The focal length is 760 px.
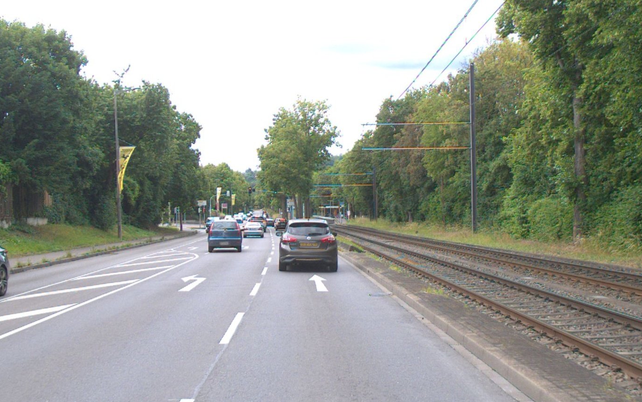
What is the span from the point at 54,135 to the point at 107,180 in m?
17.7

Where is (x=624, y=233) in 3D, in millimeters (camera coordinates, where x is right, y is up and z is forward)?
(10954, -1134, 27311)

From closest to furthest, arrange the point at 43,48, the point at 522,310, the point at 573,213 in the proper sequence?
the point at 522,310 → the point at 573,213 → the point at 43,48

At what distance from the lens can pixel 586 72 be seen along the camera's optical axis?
28.1 meters

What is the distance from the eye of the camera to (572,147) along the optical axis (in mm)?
33368

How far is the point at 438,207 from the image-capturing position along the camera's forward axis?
66.4 metres

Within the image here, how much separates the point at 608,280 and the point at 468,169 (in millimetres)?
37500

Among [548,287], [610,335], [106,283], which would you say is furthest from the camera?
[106,283]

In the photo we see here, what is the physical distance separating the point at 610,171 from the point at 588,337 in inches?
800

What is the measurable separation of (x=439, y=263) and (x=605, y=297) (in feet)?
41.4

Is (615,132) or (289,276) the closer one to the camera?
(289,276)

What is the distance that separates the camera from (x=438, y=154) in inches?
2395

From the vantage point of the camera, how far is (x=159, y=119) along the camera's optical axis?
2336 inches

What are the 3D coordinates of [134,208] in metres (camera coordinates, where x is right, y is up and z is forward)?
(-18.58, -0.76, 75.29)

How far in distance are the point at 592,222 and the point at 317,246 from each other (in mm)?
13146

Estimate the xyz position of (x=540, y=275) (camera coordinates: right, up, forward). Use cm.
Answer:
(609, -196, 2099)

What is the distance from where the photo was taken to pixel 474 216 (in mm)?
51092

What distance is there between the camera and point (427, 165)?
6675 cm

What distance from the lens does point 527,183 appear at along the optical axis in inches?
1756

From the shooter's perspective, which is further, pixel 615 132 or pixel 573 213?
pixel 573 213

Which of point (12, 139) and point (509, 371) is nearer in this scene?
point (509, 371)

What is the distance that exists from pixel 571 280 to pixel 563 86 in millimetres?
15476

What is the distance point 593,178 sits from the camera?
30339 millimetres
